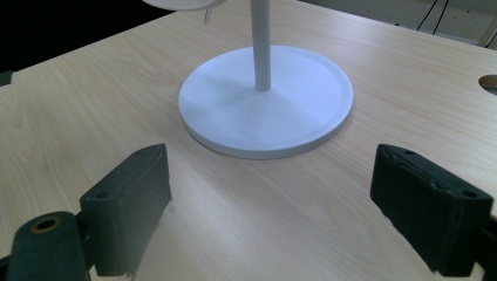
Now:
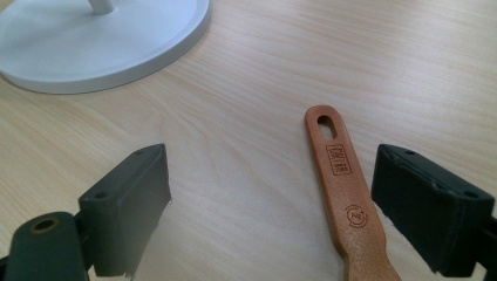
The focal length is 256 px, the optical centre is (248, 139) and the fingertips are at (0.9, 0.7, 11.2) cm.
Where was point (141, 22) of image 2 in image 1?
[297, 102]
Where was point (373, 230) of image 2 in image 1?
out of view
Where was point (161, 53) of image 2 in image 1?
[321, 135]
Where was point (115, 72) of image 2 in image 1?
[284, 148]
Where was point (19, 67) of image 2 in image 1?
[206, 129]
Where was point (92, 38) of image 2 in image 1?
[258, 111]
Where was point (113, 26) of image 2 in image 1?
[274, 102]
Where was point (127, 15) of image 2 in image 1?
[284, 94]
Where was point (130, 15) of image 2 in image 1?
[287, 94]
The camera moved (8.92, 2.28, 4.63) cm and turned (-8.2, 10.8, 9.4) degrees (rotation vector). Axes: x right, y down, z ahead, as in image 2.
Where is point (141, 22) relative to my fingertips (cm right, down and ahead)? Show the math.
Match in image 1: (297, 102)
Lens distortion: small
With the camera's turn undone = (297, 102) rotated by (8.2, -10.8, -9.4) degrees = (239, 61)
Parallax in x = 239 - 141 = 98 px
Pixels from centre = 239 - 248 = -9 px
Depth = (focal length · move right - pixels from centre · move ahead) / parallax = (256 · 8.92 - (-9) · 4.63) / 98 = (2283.52 - (-41.67)) / 98 = 2325.19 / 98 = 23.7 cm
Right of the camera ≈ -10.0 cm
Down from the camera ≈ -11.0 cm
From the fingertips = (right, down, depth) - fingertips = (-10.0, -11.0, 23.7) - (0.9, 0.7, 11.2) = (-10.9, -11.7, 12.5) cm
If I closed now, would that point be between the fingertips? no
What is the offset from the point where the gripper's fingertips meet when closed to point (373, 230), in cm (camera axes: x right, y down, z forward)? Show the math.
Match in image 1: out of view, so can't triangulate
Estimated depth ≈ 12.5 cm
Right of the camera = (x - centre x) · depth / focal length = (373 - 248) · 12.5 / 256 = 6.1 cm
Down from the camera = (y - centre y) · depth / focal length = (230 - 139) · 12.5 / 256 = 4.4 cm
From the fingertips = (right, down, depth) - fingertips = (6.1, 4.4, 12.5) - (0.9, 0.7, 11.2) = (5.2, 3.7, 1.3) cm
If I closed now, would that point be between the fingertips? no
